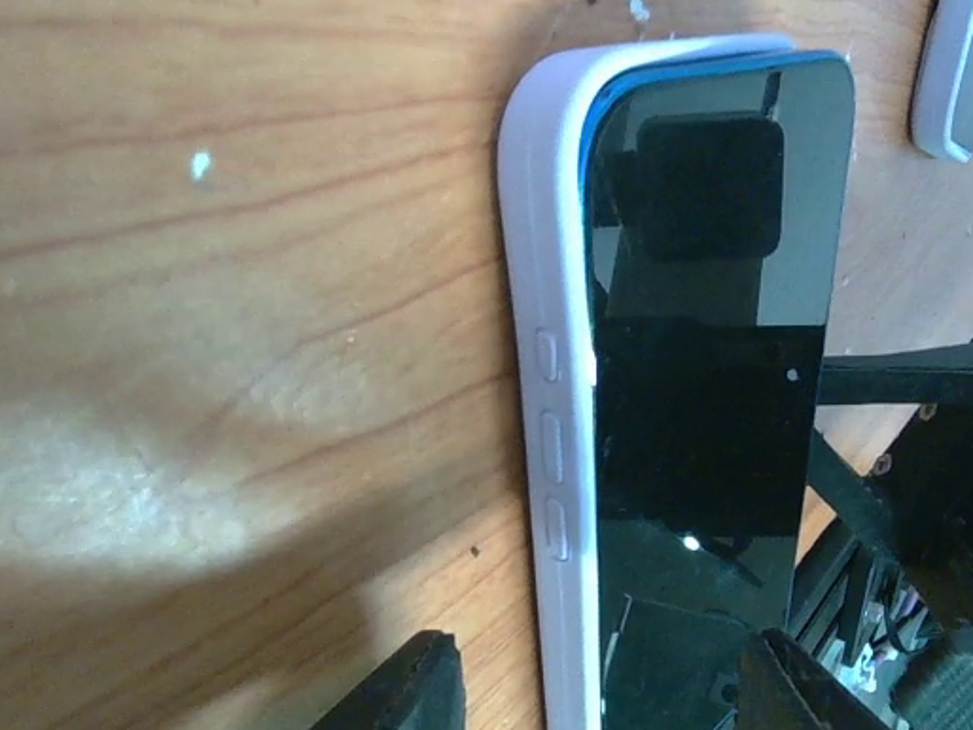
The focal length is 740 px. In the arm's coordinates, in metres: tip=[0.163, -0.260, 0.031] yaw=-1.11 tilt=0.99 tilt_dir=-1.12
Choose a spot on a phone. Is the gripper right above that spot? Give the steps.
Phone: at (674, 171)
Spot straight below the gripper: (454, 604)
Offset right in the picture ~ 0.031 m
Offset up in the picture ~ 0.057 m
Picture right, in the arm's axes = (cos(yaw), sin(yaw)) = (cos(-1.11), sin(-1.11)) = (0.445, -0.896)
Picture up, in the arm's axes = (-sin(yaw), cos(yaw)) = (0.896, 0.445)
Move = offset right * picture right + offset up * picture up = 0.031 * (0.445, -0.896) + 0.057 * (0.896, 0.445) = (0.065, -0.002) m
New position = tip + move = (0.163, -0.260) + (0.065, -0.002) = (0.228, -0.262) m
Distance to move = sqrt(0.065**2 + (-0.002)**2) = 0.065 m
Lined up (within 0.02 m)? 0.065 >= 0.02, so no
